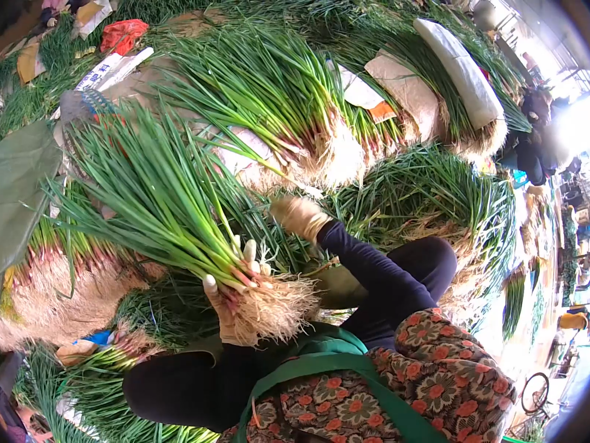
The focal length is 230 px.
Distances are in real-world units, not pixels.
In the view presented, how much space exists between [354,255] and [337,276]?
0.499ft

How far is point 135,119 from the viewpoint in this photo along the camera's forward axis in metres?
0.434

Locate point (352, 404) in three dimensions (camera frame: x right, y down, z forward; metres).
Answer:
(0.067, 0.203, 0.186)

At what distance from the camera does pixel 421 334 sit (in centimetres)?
22.5

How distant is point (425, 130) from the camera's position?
30.95 inches

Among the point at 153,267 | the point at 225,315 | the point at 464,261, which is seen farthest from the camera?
the point at 464,261

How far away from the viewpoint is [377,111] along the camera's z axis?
0.755m

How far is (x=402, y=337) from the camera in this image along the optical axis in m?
0.251

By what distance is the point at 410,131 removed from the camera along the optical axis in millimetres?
782

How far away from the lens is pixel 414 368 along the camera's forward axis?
16.9 centimetres

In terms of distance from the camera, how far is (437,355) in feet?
0.594

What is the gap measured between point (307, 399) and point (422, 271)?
0.974 ft

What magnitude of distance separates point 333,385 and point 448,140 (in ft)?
3.511

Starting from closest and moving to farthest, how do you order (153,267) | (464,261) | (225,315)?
(225,315)
(153,267)
(464,261)

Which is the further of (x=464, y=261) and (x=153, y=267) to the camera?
(x=464, y=261)

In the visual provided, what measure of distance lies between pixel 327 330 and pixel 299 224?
0.230m

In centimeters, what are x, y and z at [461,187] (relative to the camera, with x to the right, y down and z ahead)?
(66.2, -13.2, 71.2)

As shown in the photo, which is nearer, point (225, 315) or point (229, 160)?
point (225, 315)

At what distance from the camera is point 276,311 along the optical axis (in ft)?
1.024

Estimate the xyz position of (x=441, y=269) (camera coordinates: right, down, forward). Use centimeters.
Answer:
(28.9, 9.4, 37.2)

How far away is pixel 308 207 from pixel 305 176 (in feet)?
0.582

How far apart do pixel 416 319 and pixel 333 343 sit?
182mm
